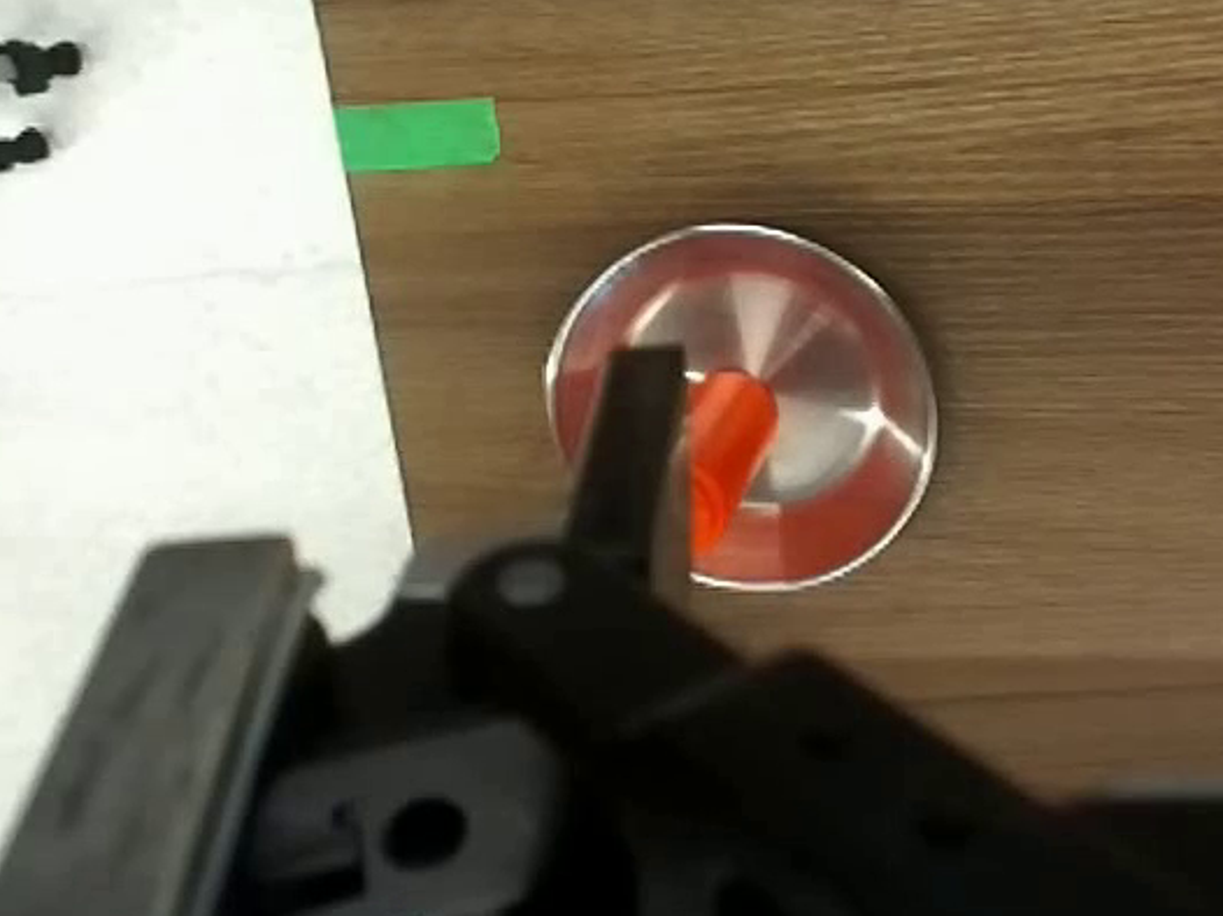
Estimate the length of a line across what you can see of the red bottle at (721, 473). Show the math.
Physical size ≈ 6.3 cm
Opposite edges: (708, 552), (739, 373)
Size in pixels = √((739 - 708)² + (552 - 373)²) = 182 px
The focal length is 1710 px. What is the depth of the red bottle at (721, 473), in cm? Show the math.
Depth = focal length · physical size / size in pixels = 1710 · 6.3 / 182 = 59.2 cm
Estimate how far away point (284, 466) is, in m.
1.530
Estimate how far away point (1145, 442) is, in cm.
61.5
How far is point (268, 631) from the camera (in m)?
0.108
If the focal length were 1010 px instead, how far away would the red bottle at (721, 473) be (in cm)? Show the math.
Depth = focal length · physical size / size in pixels = 1010 · 6.3 / 182 = 35.0 cm
